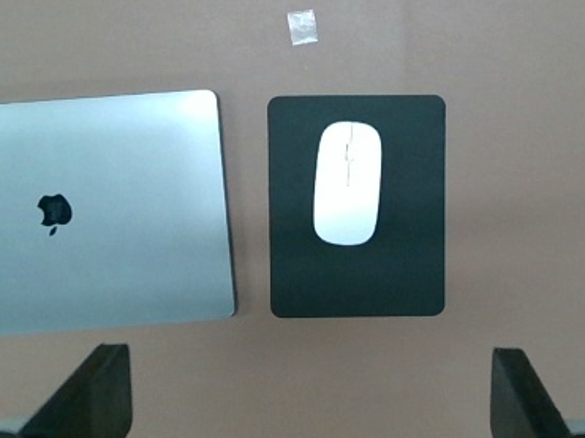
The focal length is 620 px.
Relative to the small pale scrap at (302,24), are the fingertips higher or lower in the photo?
In the photo, the fingertips appear lower than the small pale scrap at (302,24).
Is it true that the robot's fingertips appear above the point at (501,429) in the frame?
Yes.
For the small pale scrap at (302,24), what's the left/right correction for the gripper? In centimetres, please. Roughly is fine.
Lining my fingers up with the small pale scrap at (302,24) takes a sideways move of 3 centimetres to the left.
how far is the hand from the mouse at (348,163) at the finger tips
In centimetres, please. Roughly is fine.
Measured at the fingertips, my distance to the mouse at (348,163) is 38 centimetres.
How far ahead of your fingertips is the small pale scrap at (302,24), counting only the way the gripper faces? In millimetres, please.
The gripper's remaining advance to be level with the small pale scrap at (302,24) is 406 millimetres.
